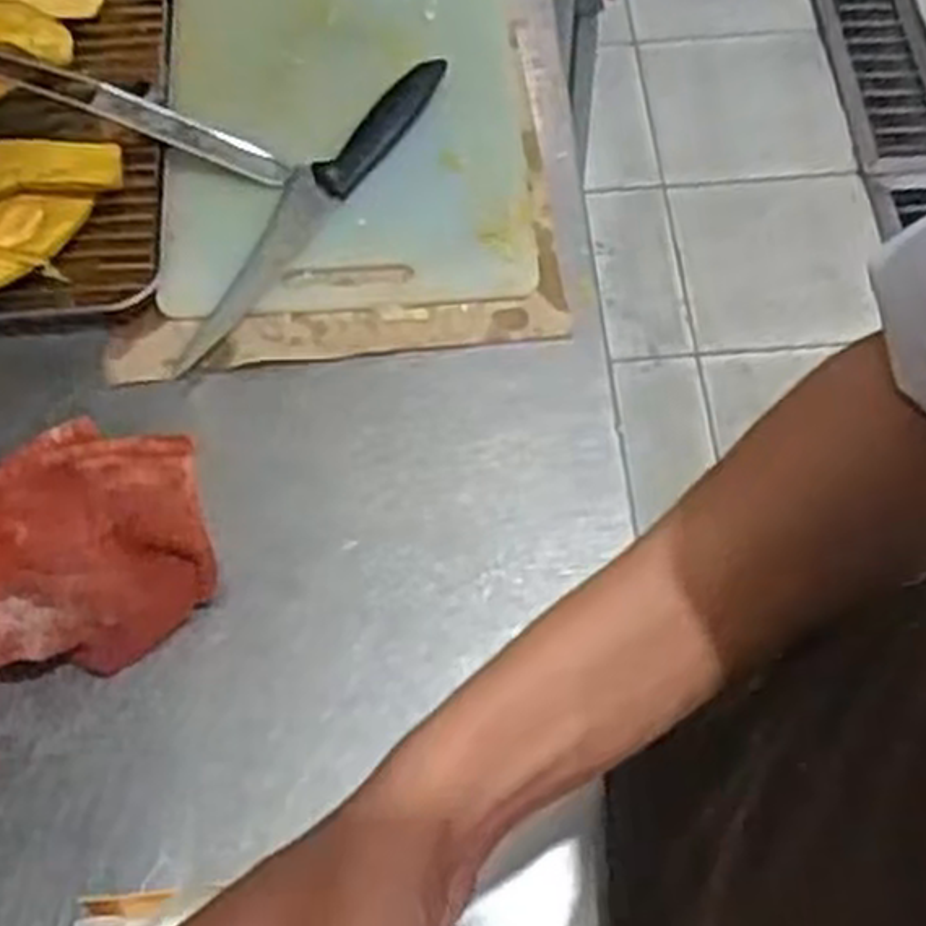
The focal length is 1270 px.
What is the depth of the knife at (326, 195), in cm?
79.1
